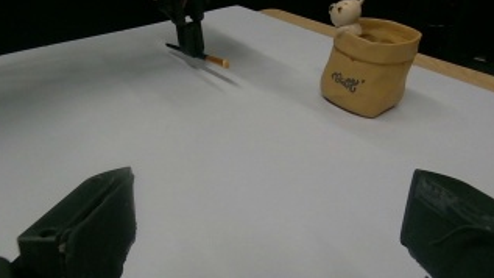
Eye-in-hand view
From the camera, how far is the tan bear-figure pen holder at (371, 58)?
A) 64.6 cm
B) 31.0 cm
B
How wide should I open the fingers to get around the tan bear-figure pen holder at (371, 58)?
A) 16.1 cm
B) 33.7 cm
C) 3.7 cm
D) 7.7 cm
D
